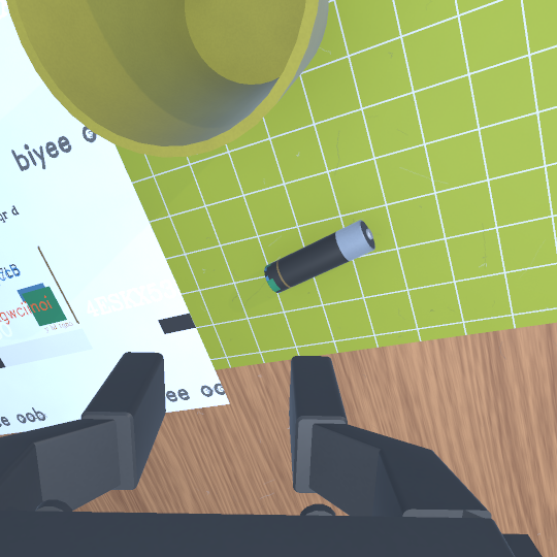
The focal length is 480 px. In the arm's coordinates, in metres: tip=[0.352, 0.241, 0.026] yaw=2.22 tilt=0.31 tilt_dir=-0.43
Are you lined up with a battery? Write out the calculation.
Battery: at (320, 257)
Going straight down, the gripper lands at: (311, 247)
Error right in the picture ≈ 0.005 m
Error up in the picture ≈ -0.002 m
Picture right, in the arm's axes = (cos(yaw), sin(yaw)) = (cos(2.22), sin(2.22)) = (-0.605, 0.797)
Picture up, in the arm's axes = (-sin(yaw), cos(yaw)) = (-0.797, -0.605)
Move = error right * picture right + error up * picture up = 0.005 * (-0.605, 0.797) + (-0.002) * (-0.797, -0.605) = (-0.001, 0.005) m
Goal = tip + move = (0.352, 0.241) + (-0.001, 0.005) = (0.351, 0.246) m
Distance to move = sqrt((-0.001)^2 + 0.005^2) = 0.005 m
Lined up (within 0.02 m)? 0.005 < 0.02, so yes
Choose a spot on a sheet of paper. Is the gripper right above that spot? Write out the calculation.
Sheet of paper: at (26, 236)
Going straight down, the gripper lands at: (311, 247)
Error right in the picture ≈ -0.162 m
Error up in the picture ≈ -0.018 m (measured parallel to the ground, though from here the point appears above the landing spot)
Picture right, in the arm's axes = (cos(yaw), sin(yaw)) = (cos(2.22), sin(2.22)) = (-0.605, 0.797)
Picture up, in the arm's axes = (-sin(yaw), cos(yaw)) = (-0.797, -0.605)
Move = error right * picture right + error up * picture up = -0.162 * (-0.605, 0.797) + (-0.018) * (-0.797, -0.605) = (0.112, -0.118) m
Goal = tip + move = (0.352, 0.241) + (0.112, -0.118) = (0.464, 0.123) m
Distance to move = sqrt(0.112^2 + (-0.118)^2) = 0.163 m
Lined up (within 0.02 m)? 0.163 >= 0.02, so no
